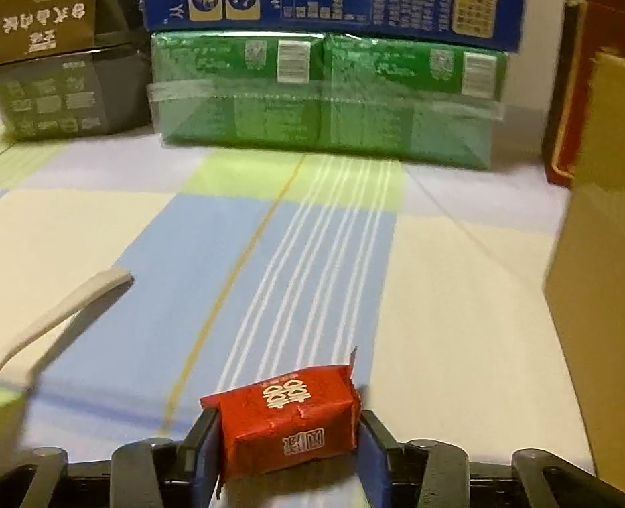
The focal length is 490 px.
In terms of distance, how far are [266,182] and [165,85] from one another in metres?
0.114

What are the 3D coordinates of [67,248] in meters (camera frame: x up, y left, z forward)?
(0.005, 0.142, 0.270)

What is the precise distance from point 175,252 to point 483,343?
0.543ft

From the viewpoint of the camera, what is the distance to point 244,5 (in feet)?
1.057

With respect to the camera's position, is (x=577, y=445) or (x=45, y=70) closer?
(x=577, y=445)

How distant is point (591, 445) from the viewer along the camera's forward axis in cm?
16.3

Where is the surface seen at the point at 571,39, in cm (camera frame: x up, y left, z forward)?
(15.5, -18.3, 29.7)

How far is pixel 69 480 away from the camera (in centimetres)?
7.7

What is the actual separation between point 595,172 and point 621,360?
7.9 cm

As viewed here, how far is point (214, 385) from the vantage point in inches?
7.57

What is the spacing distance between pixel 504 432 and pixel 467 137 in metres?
0.231

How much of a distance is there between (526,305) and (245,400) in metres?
0.163

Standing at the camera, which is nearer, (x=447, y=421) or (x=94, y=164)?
(x=447, y=421)

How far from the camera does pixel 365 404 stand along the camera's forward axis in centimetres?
18.6

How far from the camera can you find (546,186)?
1.138ft

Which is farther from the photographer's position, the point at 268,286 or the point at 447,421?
the point at 268,286

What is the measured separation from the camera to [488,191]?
33.4cm

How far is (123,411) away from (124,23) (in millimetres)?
313

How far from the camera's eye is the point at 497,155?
0.387 meters

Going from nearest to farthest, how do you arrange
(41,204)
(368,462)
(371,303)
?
(368,462) < (371,303) < (41,204)

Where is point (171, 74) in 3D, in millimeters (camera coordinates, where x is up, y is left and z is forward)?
(137, 103, 350)

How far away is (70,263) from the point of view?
259 millimetres

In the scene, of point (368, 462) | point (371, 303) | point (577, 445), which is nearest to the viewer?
point (368, 462)
